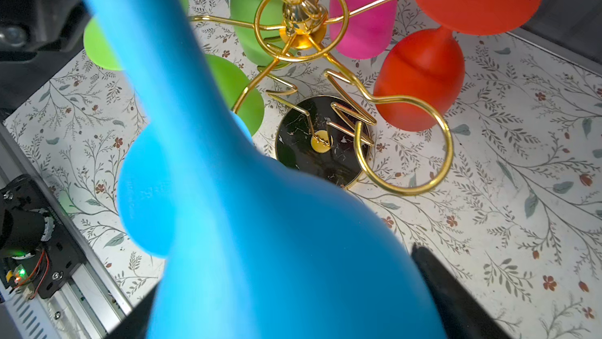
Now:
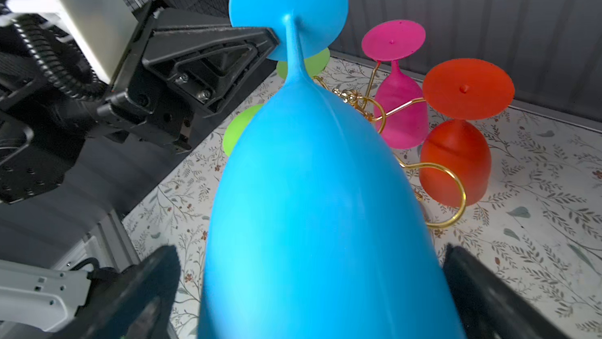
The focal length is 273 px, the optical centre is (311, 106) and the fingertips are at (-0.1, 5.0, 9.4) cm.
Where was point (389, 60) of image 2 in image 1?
out of view
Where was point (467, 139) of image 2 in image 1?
[447, 58]
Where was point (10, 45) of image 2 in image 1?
out of view
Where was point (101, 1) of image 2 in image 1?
out of view
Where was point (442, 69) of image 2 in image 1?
out of view
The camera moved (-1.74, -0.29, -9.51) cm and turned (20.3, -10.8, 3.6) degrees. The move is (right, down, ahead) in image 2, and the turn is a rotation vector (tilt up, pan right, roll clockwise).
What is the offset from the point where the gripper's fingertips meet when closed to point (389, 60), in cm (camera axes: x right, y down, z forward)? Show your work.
Same point in image 1: out of view, so can't triangulate
Depth: about 31.7 cm
Right of the camera: about 9.2 cm
Down from the camera: about -5.0 cm
Offset = (right, down, depth) - fingertips = (9.2, -5.0, 31.7) - (-0.1, 5.0, 9.4) = (9.3, -10.0, 22.3) cm
Between the fingers? no
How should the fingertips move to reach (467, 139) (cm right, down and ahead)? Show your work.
Same point in image 1: (447, 58)
Lens distortion: small
Without the rotation = (447, 58) rotated by (-20.3, 10.8, -3.6) degrees = (517, 145)
Shift in x = 517 - 467 = 50 px
Pixels from centre = 517 - 311 = 206 px
Depth = (focal length * move right - pixels from centre * move ahead) / shift = (273 * (-1.74) - 206 * (-9.51)) / 50 = (-475.02 - (-1959.06)) / 50 = 1484.04 / 50 = 29.7 cm
Right of the camera: about 17.2 cm
Down from the camera: about 3.4 cm
Offset = (right, down, depth) - fingertips = (17.2, 3.4, 29.7) - (-0.1, 5.0, 9.4) = (17.3, -1.6, 20.3) cm
Between the fingers? no
